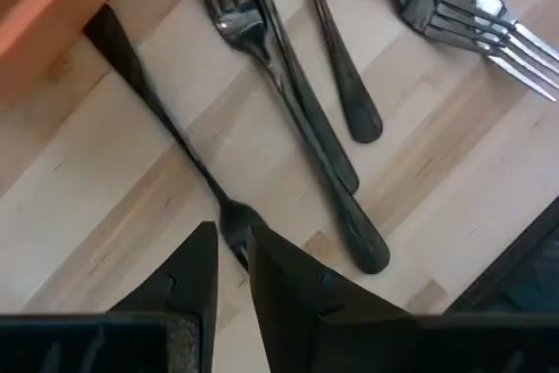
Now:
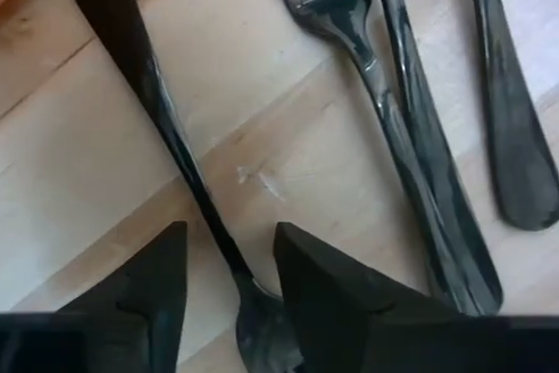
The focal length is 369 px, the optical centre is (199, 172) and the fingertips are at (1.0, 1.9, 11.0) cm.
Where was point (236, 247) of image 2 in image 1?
[213, 178]
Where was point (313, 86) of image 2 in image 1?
[242, 80]
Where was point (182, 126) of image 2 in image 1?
[171, 113]
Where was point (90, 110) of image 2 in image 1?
[114, 112]
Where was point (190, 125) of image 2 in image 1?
[176, 112]
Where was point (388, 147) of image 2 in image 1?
[288, 109]
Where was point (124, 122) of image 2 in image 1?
[135, 116]
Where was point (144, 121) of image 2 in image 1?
[148, 112]
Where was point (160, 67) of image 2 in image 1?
[153, 81]
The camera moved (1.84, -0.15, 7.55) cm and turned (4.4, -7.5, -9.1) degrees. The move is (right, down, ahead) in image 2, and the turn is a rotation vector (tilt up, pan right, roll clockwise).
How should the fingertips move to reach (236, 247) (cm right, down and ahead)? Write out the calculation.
In image 1: (213, 178)
Lens distortion: small
With the camera's turn undone = (213, 178) rotated by (-4.4, 7.5, 9.1) degrees = (258, 213)
Parallax in y = 213 − 247 = -34 px
Pixels from centre = 213 − 172 = 41 px
Depth = (focal length × move down − pixels from centre × move ahead) ÷ parallax = (369 × (-0.15) − 41 × 7.55) ÷ (-34) = (-55.35 − 309.55) ÷ (-34) = -364.9 ÷ (-34) = 10.7 cm
Right of the camera = (x − centre x) × depth ÷ focal length = (236 − 199) × 10.7 ÷ 369 = 1.1 cm
Down from the camera = (y − centre y) × depth ÷ focal length = (247 − 172) × 10.7 ÷ 369 = 2.2 cm
Offset = (right, down, depth) − fingertips = (1.1, 2.2, 10.7) − (1.0, 1.9, 11.0) = (0.1, 0.3, -0.3) cm
Between the fingers? yes
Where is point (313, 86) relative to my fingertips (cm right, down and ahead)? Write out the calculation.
In image 1: (242, 80)
Lens distortion: small
With the camera's turn undone = (242, 80) rotated by (-4.4, 7.5, 9.1) degrees = (303, 119)
Parallax in y = 119 − 86 = 33 px
Pixels from centre = 119 − 172 = -53 px
Depth = (focal length × move down − pixels from centre × move ahead) ÷ parallax = (369 × (-0.15) − (-53) × 7.55) ÷ 33 = (-55.35 − (-400.15)) ÷ 33 = 344.8 ÷ 33 = 10.4 cm
Right of the camera = (x − centre x) × depth ÷ focal length = (313 − 199) × 10.4 ÷ 369 = 3.2 cm
Down from the camera = (y − centre y) × depth ÷ focal length = (86 − 172) × 10.4 ÷ 369 = -2.4 cm
Offset = (right, down, depth) − fingertips = (3.2, -2.4, 10.4) − (1.0, 1.9, 11.0) = (2.2, -4.3, -0.6) cm
Between the fingers? no
